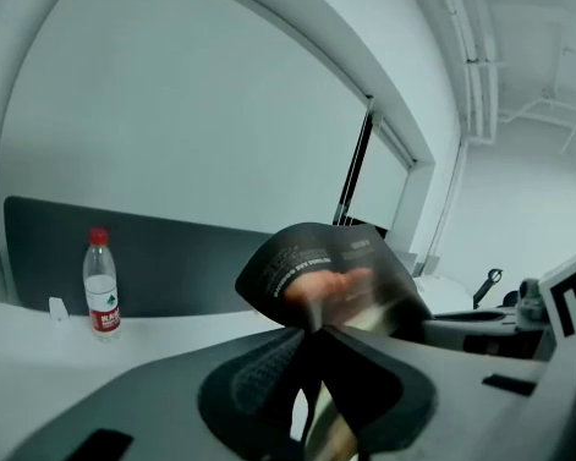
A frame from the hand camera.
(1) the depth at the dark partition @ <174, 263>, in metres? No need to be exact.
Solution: Around 0.37 metres.
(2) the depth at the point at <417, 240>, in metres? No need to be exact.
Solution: Around 1.35 metres.
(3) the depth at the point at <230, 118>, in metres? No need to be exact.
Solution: Around 0.49 metres.
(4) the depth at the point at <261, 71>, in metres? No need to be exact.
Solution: Around 0.48 metres.
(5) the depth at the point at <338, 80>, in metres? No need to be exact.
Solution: Around 0.64 metres.
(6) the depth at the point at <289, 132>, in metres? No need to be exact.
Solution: Around 0.61 metres.
